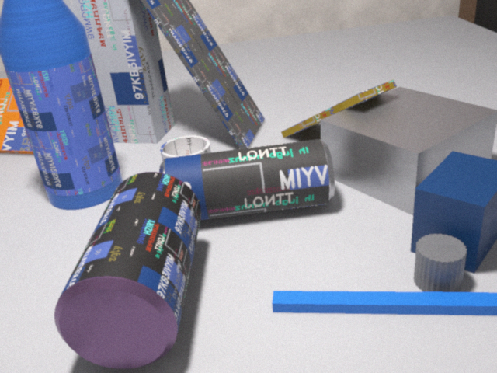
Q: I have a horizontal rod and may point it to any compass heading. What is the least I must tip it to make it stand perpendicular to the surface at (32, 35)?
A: approx. 27°
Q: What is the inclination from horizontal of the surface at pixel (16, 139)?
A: approx. 41°
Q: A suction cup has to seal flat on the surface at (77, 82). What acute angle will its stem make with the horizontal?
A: approx. 0°
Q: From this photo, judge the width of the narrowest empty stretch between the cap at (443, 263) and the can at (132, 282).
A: approx. 141 mm
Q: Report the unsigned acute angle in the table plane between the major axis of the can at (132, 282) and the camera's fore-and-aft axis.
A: approx. 5°
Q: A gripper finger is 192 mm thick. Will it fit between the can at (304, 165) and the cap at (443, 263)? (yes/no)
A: no
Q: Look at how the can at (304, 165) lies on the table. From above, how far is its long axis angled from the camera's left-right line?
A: approx. 5°
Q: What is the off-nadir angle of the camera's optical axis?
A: approx. 61°
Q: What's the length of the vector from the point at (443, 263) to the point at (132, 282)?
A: approx. 181 mm
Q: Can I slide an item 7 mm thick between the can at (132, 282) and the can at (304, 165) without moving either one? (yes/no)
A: yes
